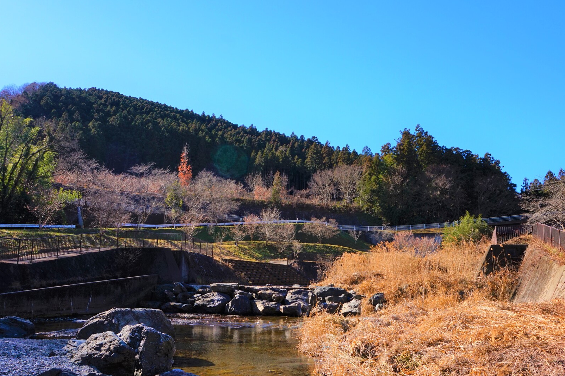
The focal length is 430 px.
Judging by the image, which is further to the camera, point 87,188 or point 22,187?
point 87,188

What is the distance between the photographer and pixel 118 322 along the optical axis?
10702 millimetres

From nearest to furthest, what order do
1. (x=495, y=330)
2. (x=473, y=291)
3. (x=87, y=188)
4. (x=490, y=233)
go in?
(x=495, y=330) < (x=473, y=291) < (x=490, y=233) < (x=87, y=188)

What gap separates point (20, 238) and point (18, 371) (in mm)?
14956

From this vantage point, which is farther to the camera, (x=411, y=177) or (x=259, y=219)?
(x=411, y=177)

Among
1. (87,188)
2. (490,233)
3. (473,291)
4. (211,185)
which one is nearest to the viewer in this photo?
(473,291)

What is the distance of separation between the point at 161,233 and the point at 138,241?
507 centimetres

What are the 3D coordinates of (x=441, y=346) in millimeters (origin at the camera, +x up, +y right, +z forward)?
(-2555, 2563, 6748)

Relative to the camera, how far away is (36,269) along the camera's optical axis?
664 inches

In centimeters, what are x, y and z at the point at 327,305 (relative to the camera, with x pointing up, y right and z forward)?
(-486, 188, 1761)

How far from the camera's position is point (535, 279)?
1485 cm

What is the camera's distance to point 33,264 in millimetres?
16725

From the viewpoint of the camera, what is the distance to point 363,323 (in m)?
9.19

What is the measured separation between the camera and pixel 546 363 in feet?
17.3

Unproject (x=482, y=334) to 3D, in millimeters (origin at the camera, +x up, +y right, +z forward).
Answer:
(-2260, 3090, 6449)

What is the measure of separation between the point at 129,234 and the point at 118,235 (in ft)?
14.3

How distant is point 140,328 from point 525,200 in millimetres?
52322

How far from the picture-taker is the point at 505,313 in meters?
7.30

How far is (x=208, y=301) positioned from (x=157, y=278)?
15.9 feet

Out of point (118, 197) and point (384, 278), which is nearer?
point (384, 278)

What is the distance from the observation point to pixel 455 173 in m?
66.8

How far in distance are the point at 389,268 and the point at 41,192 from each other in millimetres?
26965

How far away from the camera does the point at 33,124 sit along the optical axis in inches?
1841
